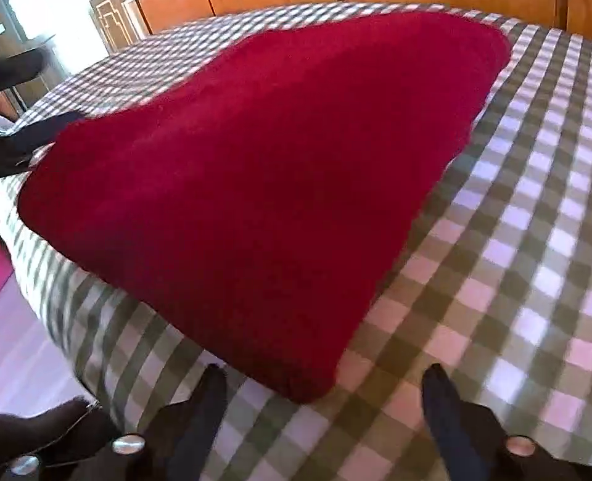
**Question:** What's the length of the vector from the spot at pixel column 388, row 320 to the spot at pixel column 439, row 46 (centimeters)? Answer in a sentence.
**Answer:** A straight line from the spot at pixel column 388, row 320 to the spot at pixel column 439, row 46 would be 16.3 cm long.

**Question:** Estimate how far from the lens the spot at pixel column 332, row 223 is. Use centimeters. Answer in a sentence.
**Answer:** The spot at pixel column 332, row 223 sits 16.3 cm from the camera.

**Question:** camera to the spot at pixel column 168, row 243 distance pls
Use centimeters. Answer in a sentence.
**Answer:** The depth of the spot at pixel column 168, row 243 is 15.5 cm.

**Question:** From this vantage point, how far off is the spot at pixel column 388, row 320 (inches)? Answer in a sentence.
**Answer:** The distance from the camera to the spot at pixel column 388, row 320 is 6.2 in.

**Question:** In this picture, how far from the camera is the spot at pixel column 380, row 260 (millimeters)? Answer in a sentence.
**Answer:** The camera is separated from the spot at pixel column 380, row 260 by 165 mm.

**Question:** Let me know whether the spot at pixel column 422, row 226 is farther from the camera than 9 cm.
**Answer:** yes

